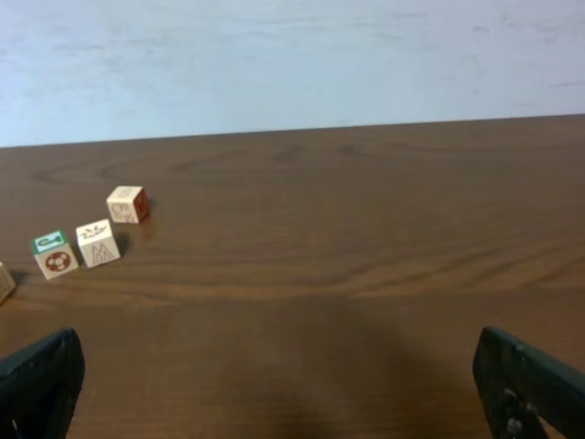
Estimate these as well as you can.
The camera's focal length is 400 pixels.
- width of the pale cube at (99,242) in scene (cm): 3
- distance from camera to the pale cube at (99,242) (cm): 36
